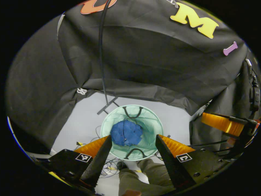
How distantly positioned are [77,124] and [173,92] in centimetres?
113.7

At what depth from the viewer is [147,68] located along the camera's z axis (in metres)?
0.638

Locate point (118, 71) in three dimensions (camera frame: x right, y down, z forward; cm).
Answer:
(-10.6, -25.7, 71.5)

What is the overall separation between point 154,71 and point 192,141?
1095mm

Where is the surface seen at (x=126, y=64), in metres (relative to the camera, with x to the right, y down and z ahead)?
(-0.033, -0.299, 0.624)

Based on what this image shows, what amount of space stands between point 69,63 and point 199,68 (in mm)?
1082

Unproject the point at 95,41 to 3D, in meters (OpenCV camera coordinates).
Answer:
(-0.253, -0.446, 0.449)

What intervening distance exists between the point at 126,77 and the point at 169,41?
507mm

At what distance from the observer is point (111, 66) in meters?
0.668

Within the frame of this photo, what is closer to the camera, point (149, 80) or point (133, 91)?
point (149, 80)

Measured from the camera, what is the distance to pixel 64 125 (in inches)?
29.34

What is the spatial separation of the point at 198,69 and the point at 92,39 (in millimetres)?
804

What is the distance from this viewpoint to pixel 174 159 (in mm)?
64

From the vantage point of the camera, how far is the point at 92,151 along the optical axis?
0.087 meters

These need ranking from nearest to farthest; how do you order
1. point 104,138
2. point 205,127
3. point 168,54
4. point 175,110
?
point 104,138 < point 168,54 < point 205,127 < point 175,110

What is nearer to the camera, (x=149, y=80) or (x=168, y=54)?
(x=168, y=54)

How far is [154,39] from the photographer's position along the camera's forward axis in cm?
39.8

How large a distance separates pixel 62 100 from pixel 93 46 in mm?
712

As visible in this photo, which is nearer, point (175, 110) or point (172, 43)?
point (172, 43)

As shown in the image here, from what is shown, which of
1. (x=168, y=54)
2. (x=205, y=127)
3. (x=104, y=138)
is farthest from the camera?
(x=205, y=127)

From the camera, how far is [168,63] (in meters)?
0.549

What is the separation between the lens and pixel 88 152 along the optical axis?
0.083m

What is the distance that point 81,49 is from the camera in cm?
50.1
